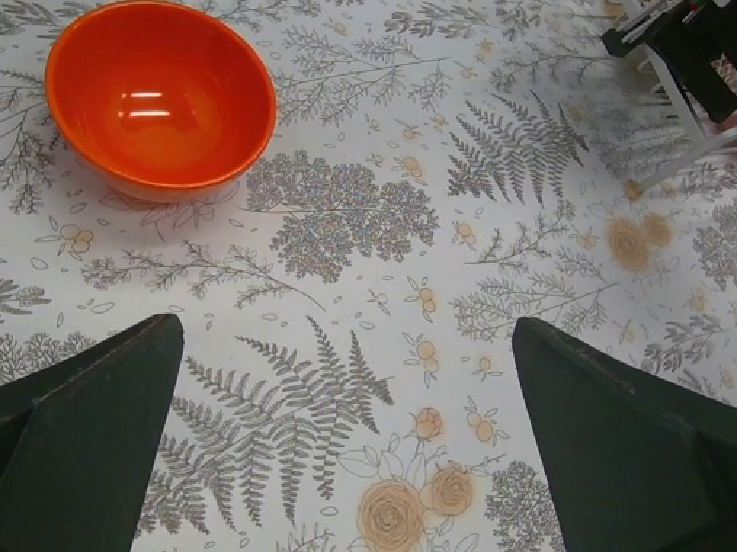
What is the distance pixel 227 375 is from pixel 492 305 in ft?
0.596

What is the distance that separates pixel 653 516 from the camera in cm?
8.5

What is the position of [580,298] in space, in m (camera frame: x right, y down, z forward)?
(0.155, 0.016, 0.420)

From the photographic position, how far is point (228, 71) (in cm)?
31.4

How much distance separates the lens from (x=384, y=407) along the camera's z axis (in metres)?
0.332

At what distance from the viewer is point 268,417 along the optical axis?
0.999ft

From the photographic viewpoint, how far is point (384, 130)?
0.400m

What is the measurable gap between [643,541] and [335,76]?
0.366 metres

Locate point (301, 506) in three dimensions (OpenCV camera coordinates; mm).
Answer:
(-35, 119, 297)

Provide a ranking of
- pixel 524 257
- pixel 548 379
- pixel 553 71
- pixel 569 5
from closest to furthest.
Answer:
1. pixel 548 379
2. pixel 524 257
3. pixel 553 71
4. pixel 569 5

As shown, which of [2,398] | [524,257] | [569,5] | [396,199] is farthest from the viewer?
[569,5]

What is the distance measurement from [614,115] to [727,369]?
23.3cm

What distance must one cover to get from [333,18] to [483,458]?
323 millimetres

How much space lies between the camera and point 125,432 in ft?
0.374

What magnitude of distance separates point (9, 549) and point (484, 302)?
33.4cm

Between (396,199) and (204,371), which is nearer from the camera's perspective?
(204,371)

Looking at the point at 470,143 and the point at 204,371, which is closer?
the point at 204,371

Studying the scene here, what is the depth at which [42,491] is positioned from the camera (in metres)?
0.084

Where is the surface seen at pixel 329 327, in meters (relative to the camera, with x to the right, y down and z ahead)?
(-0.023, 0.030, 0.335)

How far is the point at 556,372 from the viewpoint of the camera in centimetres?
12.3

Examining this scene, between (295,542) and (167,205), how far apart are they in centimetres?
19.4

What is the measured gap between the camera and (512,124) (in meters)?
0.452
